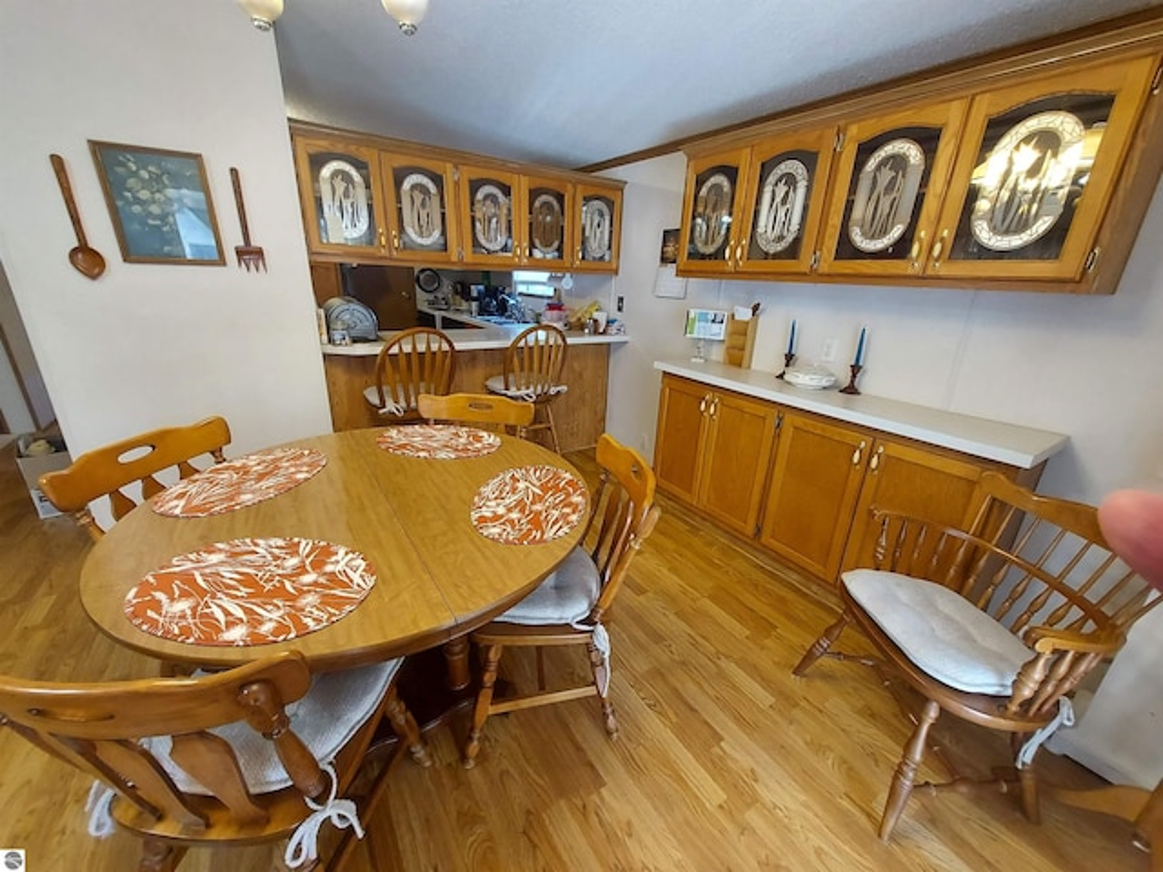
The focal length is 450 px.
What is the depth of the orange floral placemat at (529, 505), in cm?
122.5
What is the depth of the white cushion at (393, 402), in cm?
243.0
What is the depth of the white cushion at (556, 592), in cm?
125.7
